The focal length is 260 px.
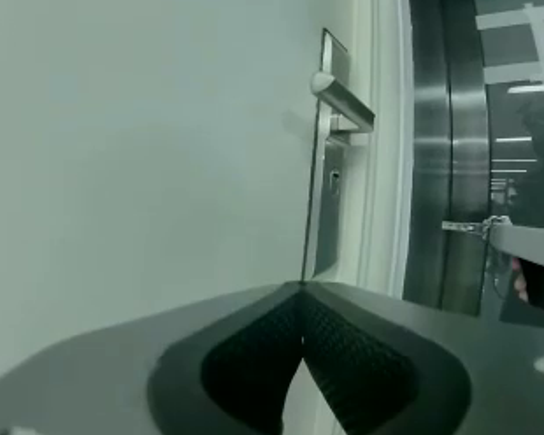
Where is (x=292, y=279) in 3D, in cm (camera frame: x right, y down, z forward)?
(2.2, 7.2, 30.9)

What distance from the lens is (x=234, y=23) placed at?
19.4 cm

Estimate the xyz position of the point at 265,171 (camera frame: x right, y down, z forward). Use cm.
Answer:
(-0.6, -4.5, 25.4)

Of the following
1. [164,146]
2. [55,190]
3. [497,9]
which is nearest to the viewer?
[55,190]

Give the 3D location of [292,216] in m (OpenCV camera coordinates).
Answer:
(0.022, -0.001, 0.295)

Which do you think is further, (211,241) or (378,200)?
(378,200)

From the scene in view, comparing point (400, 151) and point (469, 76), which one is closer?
point (400, 151)

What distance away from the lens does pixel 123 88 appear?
14.7 centimetres

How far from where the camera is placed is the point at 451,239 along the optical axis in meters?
0.610

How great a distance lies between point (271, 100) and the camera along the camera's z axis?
0.800 feet

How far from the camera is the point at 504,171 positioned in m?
0.521

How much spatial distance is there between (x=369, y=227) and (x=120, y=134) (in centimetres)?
33.2

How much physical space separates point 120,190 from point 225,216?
3.52 inches

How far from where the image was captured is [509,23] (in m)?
0.436

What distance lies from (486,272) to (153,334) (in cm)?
76.9

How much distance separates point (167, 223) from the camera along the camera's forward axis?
0.623 ft

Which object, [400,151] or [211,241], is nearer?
[211,241]

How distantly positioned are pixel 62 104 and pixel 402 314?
193mm

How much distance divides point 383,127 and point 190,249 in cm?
32.9

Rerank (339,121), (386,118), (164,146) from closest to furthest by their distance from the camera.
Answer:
(164,146), (339,121), (386,118)

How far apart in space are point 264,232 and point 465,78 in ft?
2.342

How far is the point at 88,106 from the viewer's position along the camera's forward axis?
135 millimetres

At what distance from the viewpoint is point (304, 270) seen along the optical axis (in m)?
0.323
